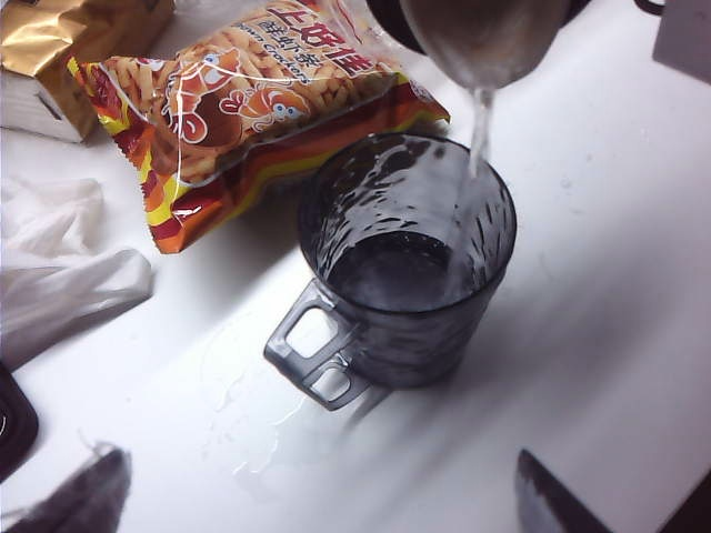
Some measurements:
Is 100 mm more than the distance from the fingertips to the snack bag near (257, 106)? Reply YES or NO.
NO

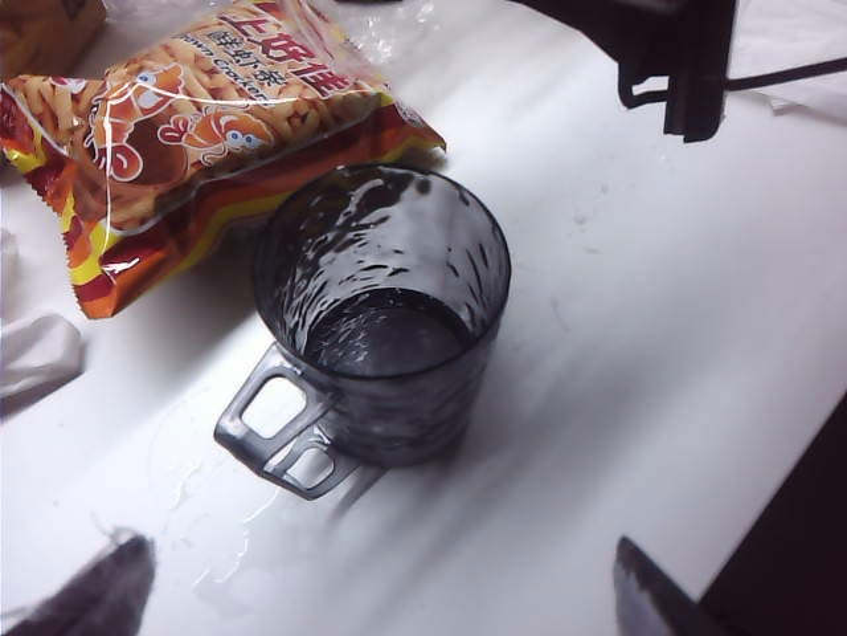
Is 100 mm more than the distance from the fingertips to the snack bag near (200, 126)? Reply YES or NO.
NO

